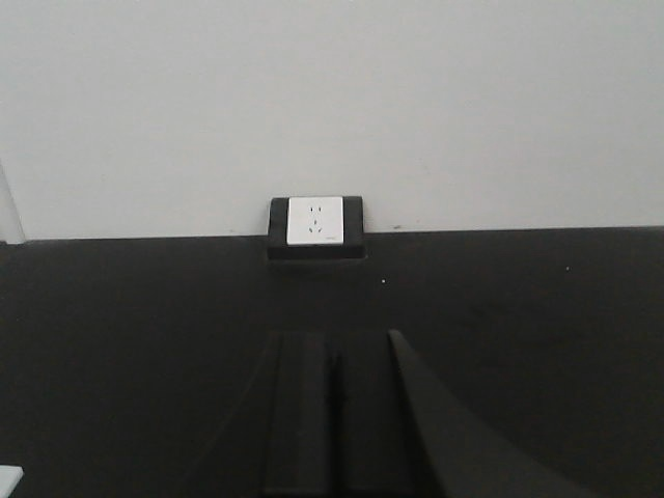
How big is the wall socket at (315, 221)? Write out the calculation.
Real span ≈ 8.4 cm
Opposite edges: (287, 221), (342, 221)
Span in pixels = 342 - 287 = 55 px
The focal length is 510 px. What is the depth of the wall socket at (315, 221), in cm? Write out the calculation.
Depth = focal length · real span / span in pixels = 510 · 8.4 / 55 = 77.9 cm
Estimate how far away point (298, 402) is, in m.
0.087
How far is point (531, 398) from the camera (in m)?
0.510
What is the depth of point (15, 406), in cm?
52.7
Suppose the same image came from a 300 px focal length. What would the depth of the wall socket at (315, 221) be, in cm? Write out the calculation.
Depth = focal length · real span / span in pixels = 300 · 8.4 / 55 = 45.8 cm
